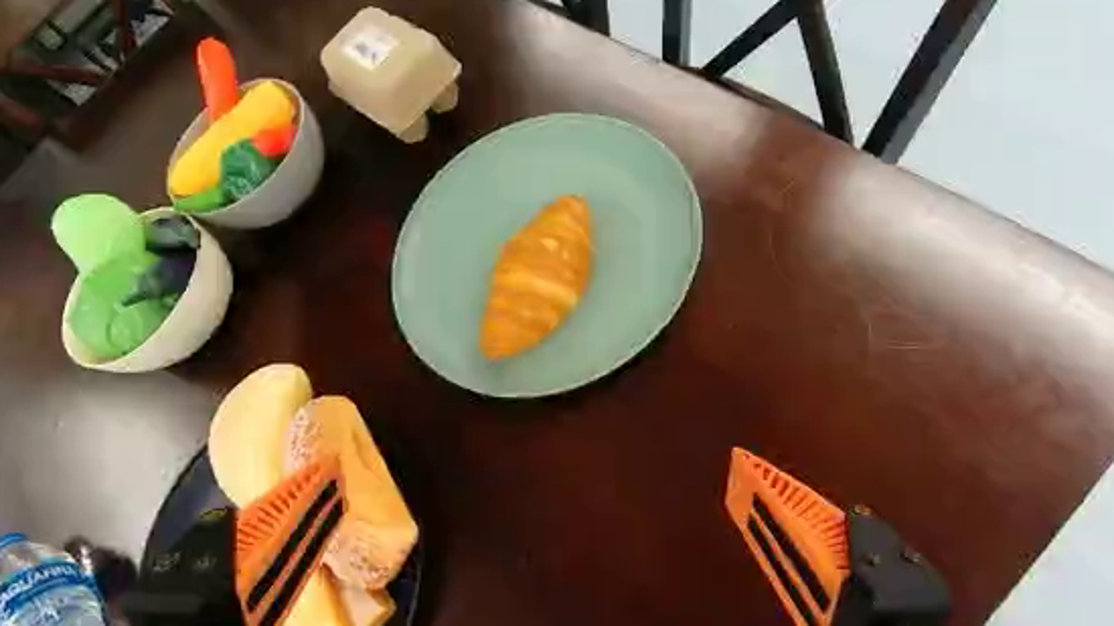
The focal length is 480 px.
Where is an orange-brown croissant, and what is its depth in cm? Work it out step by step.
Position in the image: (545, 260)
Edges: (505, 355), (575, 196)
Size in the image = √((575 - 505)² + (355 - 196)²) = 174 px
Real size ≈ 13.5 cm
Distance = focal length × real size / size in the image = 480 × 13.5 / 174 = 37.2 cm
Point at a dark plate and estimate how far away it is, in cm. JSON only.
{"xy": [195, 493], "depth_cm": 40.5}
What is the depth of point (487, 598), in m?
0.32
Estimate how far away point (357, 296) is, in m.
0.45
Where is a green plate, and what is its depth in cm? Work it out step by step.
Position in the image: (600, 159)
Edges: (433, 368), (660, 141)
Size in the image = √((660 - 433)² + (368 - 141)²) = 321 px
Real size ≈ 25.6 cm
Distance = focal length × real size / size in the image = 480 × 25.6 / 321 = 38.3 cm
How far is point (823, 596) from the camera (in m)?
0.12
